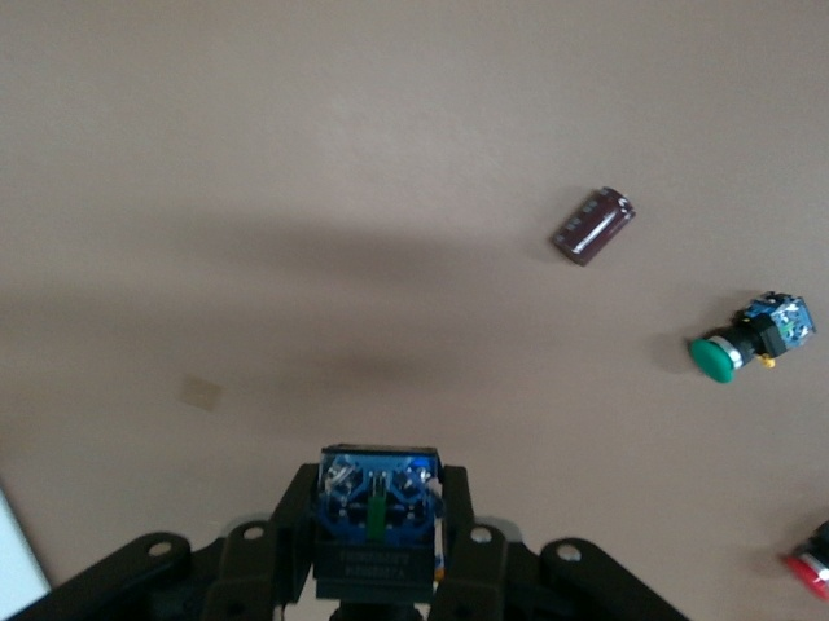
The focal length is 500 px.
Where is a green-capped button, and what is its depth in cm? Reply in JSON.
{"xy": [744, 340], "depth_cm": 36.9}
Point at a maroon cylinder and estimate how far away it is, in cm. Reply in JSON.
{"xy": [592, 225], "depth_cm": 34.5}
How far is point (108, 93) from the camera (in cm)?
33.6
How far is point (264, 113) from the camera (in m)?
0.34
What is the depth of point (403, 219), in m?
0.36
